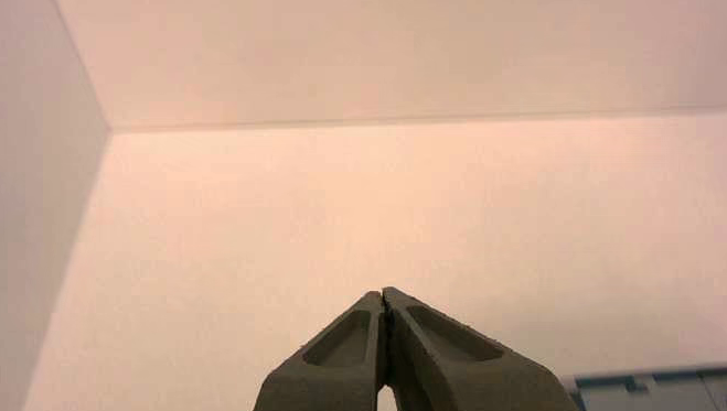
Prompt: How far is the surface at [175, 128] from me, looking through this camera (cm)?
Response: The surface at [175, 128] sits about 64.6 cm away.

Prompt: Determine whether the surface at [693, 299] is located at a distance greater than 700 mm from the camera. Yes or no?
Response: No.

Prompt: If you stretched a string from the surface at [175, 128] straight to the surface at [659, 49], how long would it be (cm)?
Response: Roughly 64.1 cm in a straight line.

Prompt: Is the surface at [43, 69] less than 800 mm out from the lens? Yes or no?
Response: Yes.

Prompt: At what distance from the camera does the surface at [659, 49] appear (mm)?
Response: Approximately 628 mm.

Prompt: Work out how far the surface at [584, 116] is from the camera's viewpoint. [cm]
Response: The surface at [584, 116] sits about 68.1 cm away.

